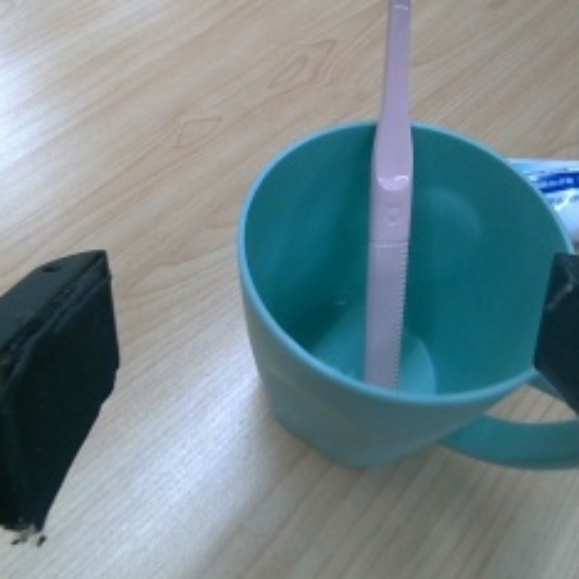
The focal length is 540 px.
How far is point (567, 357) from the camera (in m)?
0.09
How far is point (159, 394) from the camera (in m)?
0.22
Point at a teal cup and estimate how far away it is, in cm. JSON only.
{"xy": [488, 236], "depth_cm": 16.9}
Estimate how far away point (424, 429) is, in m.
0.13
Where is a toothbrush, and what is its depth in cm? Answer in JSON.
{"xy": [392, 157], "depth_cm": 15.5}
